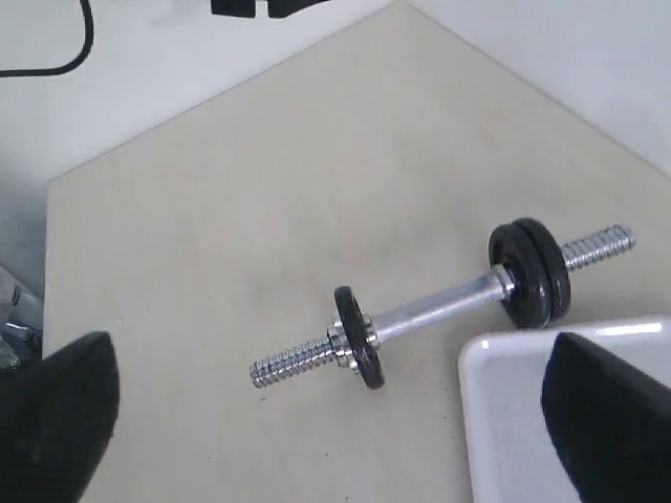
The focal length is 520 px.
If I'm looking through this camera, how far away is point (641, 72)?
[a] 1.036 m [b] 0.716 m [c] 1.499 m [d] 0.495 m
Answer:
[d] 0.495 m
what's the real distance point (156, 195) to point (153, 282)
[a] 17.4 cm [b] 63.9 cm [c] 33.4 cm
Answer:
[a] 17.4 cm
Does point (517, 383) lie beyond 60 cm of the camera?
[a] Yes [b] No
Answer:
[b] No
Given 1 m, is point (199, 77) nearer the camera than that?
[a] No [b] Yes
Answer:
[b] Yes
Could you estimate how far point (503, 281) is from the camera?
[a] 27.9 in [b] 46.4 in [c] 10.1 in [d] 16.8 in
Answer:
[d] 16.8 in
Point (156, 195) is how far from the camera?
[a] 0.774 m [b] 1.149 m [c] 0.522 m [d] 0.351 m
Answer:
[a] 0.774 m
